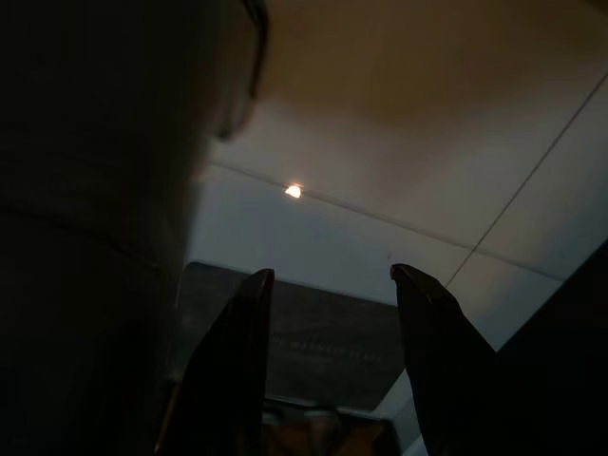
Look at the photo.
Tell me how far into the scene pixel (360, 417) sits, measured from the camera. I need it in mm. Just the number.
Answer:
917
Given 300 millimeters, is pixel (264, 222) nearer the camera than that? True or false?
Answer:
false
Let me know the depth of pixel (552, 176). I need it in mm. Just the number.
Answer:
642
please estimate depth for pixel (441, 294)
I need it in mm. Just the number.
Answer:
89
